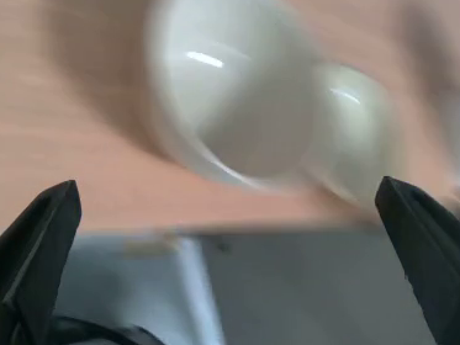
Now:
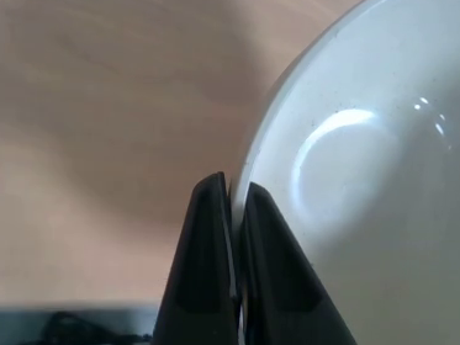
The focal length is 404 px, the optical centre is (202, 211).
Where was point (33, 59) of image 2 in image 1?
[42, 70]
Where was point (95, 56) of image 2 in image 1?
[81, 64]
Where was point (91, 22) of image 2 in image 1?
[75, 42]
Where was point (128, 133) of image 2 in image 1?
[110, 114]
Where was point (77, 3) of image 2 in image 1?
[64, 30]
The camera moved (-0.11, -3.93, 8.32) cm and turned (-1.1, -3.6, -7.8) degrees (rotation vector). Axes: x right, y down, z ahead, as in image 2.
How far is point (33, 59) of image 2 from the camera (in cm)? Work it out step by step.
Match in image 1: (42, 70)
Lens distortion: small
Without the rotation = (42, 70) rotated by (1.1, 3.6, 7.8) degrees = (90, 46)
Parallax in x = 90 - 33 = 57 px
Pixels from centre = 90 - 202 = -112 px
Depth = (focal length * move right - pixels from centre * move ahead) / parallax = (404 * (-0.11) - (-112) * 8.32) / 57 = (-44.44 - (-931.84)) / 57 = 887.4 / 57 = 15.6 cm
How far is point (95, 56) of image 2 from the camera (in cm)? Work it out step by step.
Match in image 1: (81, 64)
Lens distortion: small
Without the rotation = (81, 64) rotated by (1.1, 3.6, 7.8) degrees = (129, 44)
Parallax in x = 129 - 95 = 34 px
Pixels from centre = 129 - 202 = -73 px
Depth = (focal length * move right - pixels from centre * move ahead) / parallax = (404 * (-0.11) - (-73) * 8.32) / 34 = (-44.44 - (-607.36)) / 34 = 562.92 / 34 = 16.6 cm
